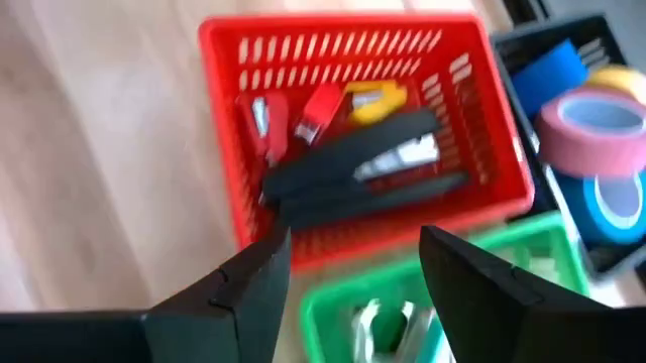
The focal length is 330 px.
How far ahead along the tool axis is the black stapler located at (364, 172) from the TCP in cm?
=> 8.2 centimetres.
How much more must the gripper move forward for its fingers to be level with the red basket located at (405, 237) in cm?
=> 3.8 centimetres.
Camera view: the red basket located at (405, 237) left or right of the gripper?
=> Right.
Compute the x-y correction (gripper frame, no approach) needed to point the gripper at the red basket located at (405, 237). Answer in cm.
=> 2.5 centimetres to the right, 2.2 centimetres down.
